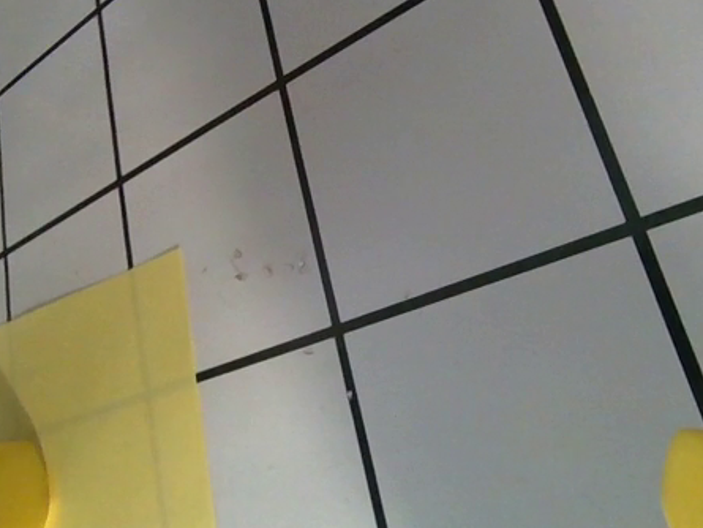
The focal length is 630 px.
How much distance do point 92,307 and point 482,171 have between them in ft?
0.638

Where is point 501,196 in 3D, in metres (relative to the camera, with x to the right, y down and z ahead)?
(0.046, -0.021, 0.191)

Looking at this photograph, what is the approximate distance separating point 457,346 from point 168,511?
14.0 cm

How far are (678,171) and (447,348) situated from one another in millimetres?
81

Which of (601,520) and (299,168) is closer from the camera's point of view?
(601,520)

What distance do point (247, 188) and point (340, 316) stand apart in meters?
0.068

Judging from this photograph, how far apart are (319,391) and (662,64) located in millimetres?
146

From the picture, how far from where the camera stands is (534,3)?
0.627ft

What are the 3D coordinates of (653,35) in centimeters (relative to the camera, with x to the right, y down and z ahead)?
(8.4, -6.3, 17.2)

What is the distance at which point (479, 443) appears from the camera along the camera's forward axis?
7.33 inches

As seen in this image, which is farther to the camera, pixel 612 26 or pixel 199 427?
pixel 199 427

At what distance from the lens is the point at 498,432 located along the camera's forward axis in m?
0.184

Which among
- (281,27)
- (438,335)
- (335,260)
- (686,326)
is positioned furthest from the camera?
(281,27)

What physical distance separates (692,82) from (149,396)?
226 millimetres

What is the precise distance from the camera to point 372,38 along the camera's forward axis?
0.222 m

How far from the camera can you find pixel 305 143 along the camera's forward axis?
23.3 cm

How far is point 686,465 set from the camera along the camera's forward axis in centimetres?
8.9

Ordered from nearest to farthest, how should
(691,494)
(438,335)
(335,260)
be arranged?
(691,494) → (438,335) → (335,260)

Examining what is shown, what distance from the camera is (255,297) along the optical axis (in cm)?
23.8

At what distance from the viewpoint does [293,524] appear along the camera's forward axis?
21.8 centimetres

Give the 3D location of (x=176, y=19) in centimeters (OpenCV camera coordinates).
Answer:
(-8.1, -11.2, 28.0)

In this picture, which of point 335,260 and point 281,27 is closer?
point 335,260

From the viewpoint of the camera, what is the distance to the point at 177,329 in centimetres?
25.8
